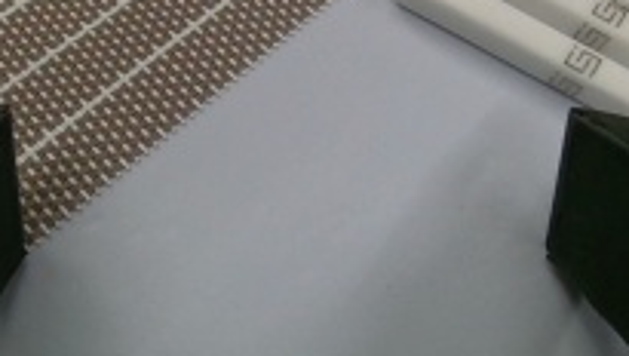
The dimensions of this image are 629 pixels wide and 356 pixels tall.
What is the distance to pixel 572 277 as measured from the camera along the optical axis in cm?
10.2

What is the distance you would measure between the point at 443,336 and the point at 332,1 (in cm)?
6.0

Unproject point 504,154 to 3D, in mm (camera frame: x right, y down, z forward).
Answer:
(30, -4, 112)

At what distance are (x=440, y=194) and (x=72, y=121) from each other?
6.0cm

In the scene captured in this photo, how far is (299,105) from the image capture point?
11.1cm

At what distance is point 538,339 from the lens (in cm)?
10.1

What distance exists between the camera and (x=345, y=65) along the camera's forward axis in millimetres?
115

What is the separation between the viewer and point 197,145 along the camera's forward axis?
0.106 meters

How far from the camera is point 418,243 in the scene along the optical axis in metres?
0.104

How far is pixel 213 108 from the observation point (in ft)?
0.358

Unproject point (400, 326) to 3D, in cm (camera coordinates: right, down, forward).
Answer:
(1.2, 2.1, 9.9)

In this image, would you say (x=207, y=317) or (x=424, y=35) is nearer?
(x=207, y=317)

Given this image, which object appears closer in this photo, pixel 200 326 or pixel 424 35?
pixel 200 326

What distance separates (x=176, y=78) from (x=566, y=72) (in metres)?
0.064

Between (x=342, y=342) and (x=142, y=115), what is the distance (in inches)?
1.84

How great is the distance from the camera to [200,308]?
0.318 feet

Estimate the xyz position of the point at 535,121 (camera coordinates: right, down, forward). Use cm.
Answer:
(3.6, -1.0, 11.5)

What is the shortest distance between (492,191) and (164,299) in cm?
5.3

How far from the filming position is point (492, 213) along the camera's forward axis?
10.8 cm
